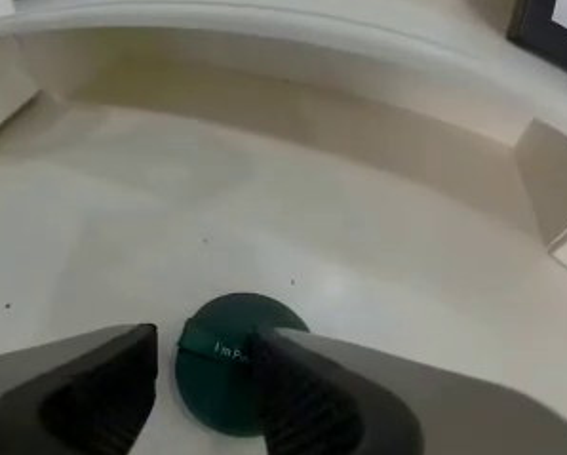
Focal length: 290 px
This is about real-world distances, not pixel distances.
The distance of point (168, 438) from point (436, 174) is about 204 mm.
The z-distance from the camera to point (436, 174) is 185 mm.
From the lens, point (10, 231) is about 119 mm away.
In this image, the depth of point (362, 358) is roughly 83 mm.
